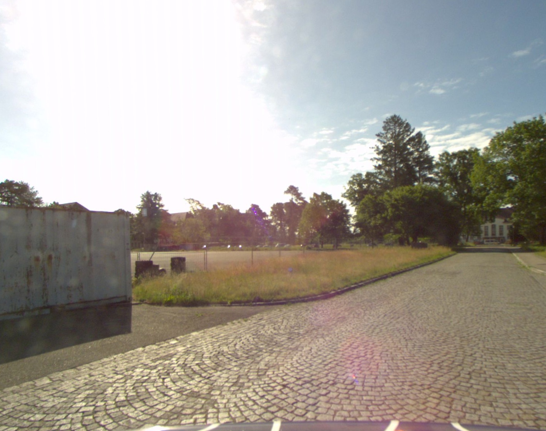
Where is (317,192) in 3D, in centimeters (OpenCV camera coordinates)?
(906, -422, 6991)

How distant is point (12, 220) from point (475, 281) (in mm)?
14777

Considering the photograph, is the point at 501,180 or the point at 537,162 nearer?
the point at 537,162

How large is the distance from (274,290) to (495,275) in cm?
1115

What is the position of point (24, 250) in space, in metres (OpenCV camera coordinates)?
(-5.64, 0.82, 7.97)

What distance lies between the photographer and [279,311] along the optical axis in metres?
8.74

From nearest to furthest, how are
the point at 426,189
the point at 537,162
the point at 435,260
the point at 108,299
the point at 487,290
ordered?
the point at 108,299
the point at 487,290
the point at 435,260
the point at 537,162
the point at 426,189

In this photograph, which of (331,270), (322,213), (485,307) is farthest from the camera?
(322,213)

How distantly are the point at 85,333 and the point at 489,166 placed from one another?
5494cm

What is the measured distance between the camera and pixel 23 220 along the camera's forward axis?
8.02 metres

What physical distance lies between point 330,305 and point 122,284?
5.93 m

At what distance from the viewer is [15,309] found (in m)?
7.67

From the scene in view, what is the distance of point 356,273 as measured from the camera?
15.1 meters

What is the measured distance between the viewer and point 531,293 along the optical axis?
10121 millimetres

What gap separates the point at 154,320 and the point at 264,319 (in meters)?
2.61

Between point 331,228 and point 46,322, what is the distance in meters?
61.0

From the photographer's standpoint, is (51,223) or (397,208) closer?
(51,223)

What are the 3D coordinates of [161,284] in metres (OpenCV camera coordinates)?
(-4.04, 2.56, 12.55)

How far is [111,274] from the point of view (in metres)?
9.59

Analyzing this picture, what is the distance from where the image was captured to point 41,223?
8280 millimetres

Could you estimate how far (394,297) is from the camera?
33.5 feet

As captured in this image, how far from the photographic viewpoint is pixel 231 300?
9.77 meters

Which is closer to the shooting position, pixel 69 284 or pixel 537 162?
pixel 69 284
